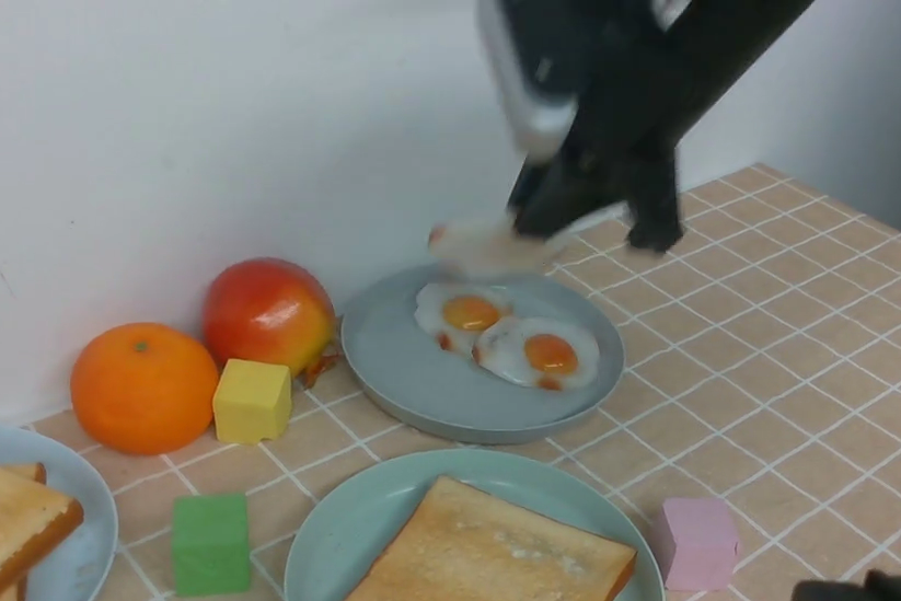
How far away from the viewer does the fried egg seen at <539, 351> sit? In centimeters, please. Somewhere near 65.6 centimeters.
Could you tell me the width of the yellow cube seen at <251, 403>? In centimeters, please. The yellow cube seen at <251, 403>: about 4.4 centimeters.
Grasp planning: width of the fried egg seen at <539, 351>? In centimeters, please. Just about 8.3 centimeters.
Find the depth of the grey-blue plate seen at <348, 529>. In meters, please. Estimated at 0.524 meters.
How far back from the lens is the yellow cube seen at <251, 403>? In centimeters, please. Looks like 55.4 centimeters.
